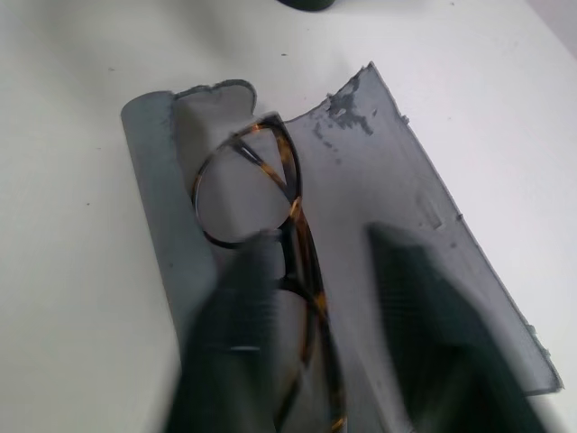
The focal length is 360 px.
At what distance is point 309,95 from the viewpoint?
0.652 ft

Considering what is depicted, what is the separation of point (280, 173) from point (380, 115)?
0.063m

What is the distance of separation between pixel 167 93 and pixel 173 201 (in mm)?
47

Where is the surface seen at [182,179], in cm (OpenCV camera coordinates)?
(-3.6, -1.4, 12.6)

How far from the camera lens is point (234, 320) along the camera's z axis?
65 millimetres

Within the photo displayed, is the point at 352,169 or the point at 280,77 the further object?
the point at 280,77

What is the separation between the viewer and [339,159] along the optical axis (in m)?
0.158

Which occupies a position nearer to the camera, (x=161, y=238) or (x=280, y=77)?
(x=161, y=238)

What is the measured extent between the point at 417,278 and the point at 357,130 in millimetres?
110

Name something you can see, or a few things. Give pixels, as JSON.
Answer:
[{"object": "glasses", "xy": [261, 207]}]

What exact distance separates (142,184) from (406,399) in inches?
4.15

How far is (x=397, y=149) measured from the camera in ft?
0.554

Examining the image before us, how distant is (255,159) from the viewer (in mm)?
169

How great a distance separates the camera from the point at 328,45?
0.741 feet

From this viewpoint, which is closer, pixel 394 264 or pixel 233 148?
pixel 394 264

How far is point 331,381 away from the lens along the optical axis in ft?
0.372

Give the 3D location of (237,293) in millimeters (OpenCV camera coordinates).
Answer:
(-9, 15, 71)

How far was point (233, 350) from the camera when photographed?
0.061m
